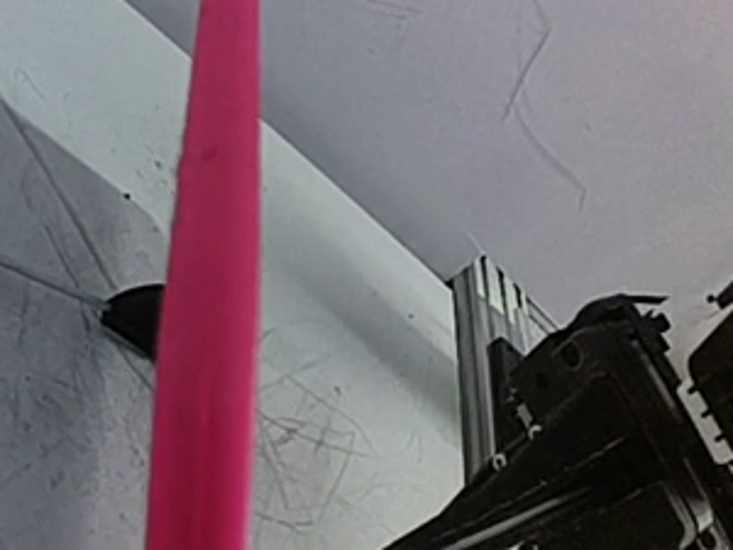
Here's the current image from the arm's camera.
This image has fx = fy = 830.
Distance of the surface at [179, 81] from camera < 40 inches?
Yes
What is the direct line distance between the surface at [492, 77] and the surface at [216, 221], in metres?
0.639
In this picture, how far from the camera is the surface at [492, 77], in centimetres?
67.1
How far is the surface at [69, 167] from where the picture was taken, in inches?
17.3
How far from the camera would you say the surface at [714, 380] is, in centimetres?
20.6
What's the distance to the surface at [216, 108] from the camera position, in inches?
2.8
